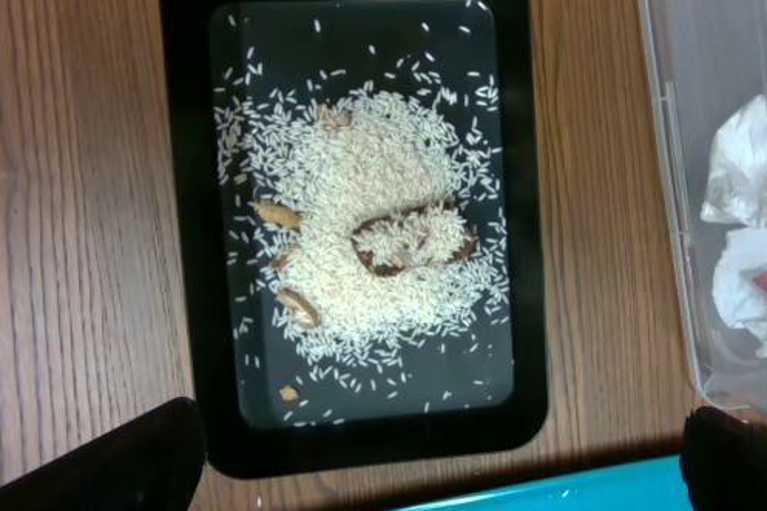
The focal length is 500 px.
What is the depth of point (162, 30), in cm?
27.9
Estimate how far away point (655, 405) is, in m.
0.329
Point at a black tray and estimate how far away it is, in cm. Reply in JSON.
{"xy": [480, 423], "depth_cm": 31.2}
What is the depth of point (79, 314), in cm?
28.2
